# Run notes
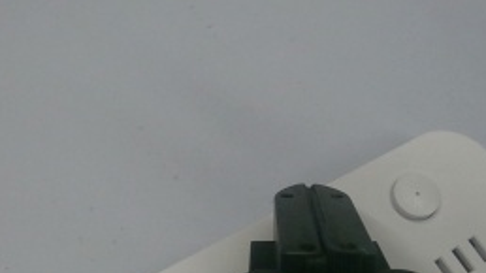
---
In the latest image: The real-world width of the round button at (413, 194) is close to 0.6 inches.
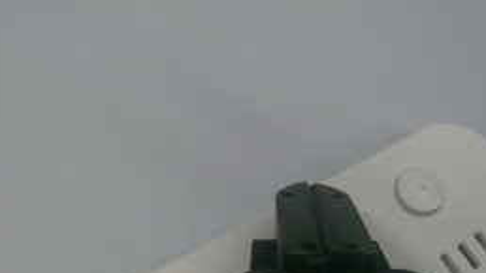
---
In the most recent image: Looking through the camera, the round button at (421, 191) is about 4.7 inches away.
